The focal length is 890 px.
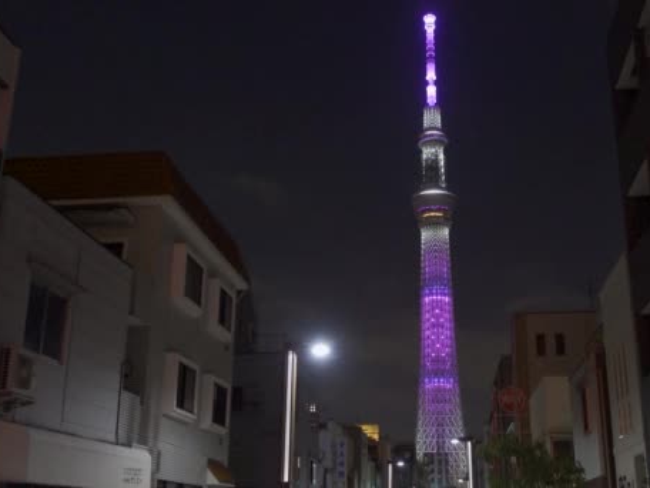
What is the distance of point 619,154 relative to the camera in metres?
28.8

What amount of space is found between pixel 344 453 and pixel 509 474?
17.5 metres

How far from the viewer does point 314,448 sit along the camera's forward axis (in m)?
45.8

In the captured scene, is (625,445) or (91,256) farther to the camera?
(625,445)

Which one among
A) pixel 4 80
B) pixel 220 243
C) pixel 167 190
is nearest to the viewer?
pixel 4 80

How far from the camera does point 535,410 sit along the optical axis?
1974 inches

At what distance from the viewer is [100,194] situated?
23387 mm

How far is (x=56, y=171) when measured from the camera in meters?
23.8

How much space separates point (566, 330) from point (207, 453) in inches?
1535

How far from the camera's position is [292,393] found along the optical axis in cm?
2756

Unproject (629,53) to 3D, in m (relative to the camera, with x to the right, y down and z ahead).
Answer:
(9.41, -5.89, 27.01)

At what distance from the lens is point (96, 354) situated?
65.9ft

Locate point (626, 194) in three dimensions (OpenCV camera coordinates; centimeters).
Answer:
(958, -156, 2777)

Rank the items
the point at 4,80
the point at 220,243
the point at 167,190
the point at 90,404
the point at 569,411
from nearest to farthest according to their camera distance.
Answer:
1. the point at 4,80
2. the point at 90,404
3. the point at 167,190
4. the point at 220,243
5. the point at 569,411

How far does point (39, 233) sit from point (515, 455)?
2616cm

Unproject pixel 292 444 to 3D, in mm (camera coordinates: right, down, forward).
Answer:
(-996, 6243, 27721)

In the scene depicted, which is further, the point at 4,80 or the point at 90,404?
the point at 90,404

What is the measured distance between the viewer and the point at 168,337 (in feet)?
81.2

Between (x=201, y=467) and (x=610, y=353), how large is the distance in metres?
14.8

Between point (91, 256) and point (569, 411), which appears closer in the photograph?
point (91, 256)

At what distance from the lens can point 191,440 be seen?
26250 millimetres

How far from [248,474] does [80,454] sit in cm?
1859

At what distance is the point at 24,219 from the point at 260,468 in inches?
847
